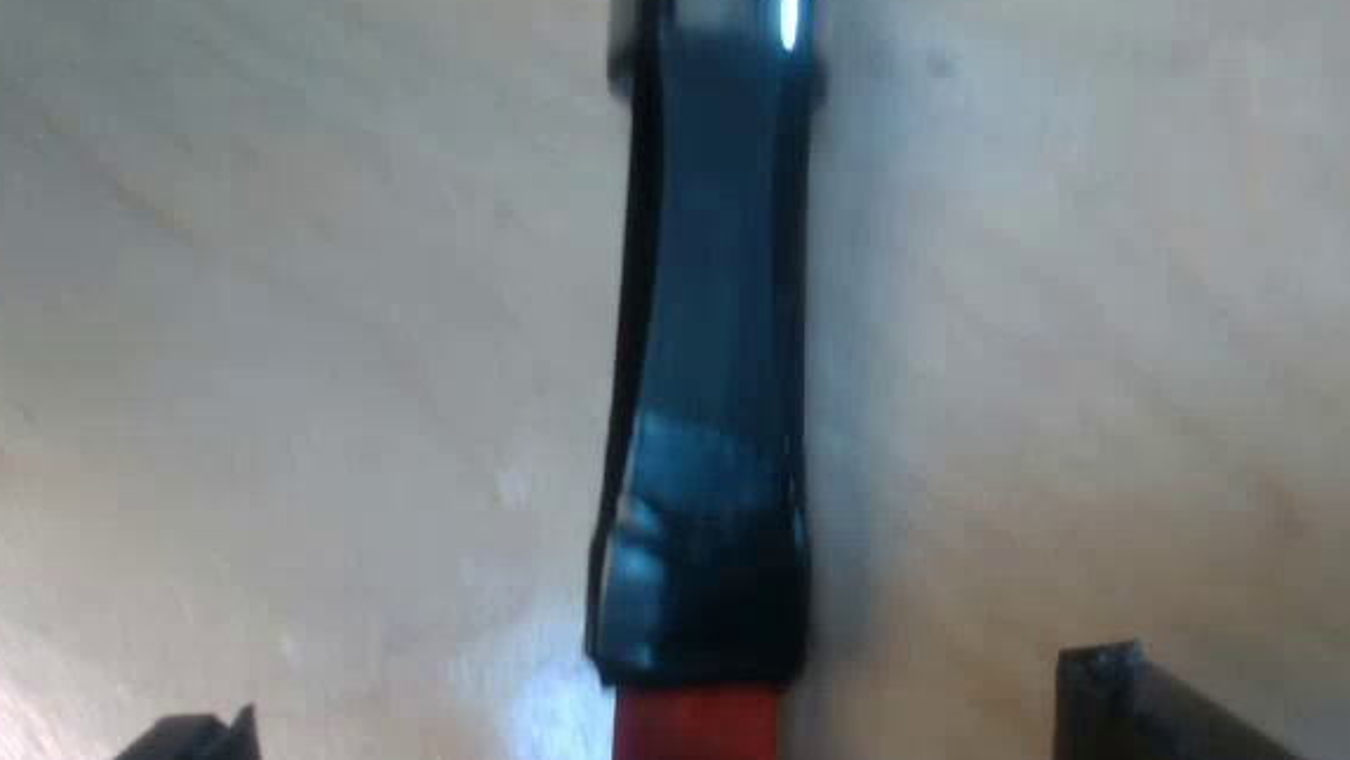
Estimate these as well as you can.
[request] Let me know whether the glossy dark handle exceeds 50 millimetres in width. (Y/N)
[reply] N.
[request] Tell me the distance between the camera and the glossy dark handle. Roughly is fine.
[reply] Roughly 155 millimetres.
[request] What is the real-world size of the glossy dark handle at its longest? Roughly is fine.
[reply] Roughly 70 millimetres.
